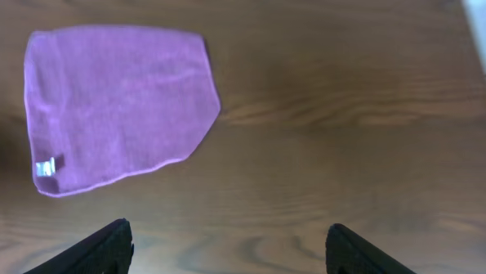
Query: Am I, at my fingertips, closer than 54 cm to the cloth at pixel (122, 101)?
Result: yep
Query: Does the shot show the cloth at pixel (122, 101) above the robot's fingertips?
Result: yep
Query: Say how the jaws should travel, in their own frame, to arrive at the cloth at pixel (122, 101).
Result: left by 17.8 cm; down by 4.4 cm; forward by 35.7 cm
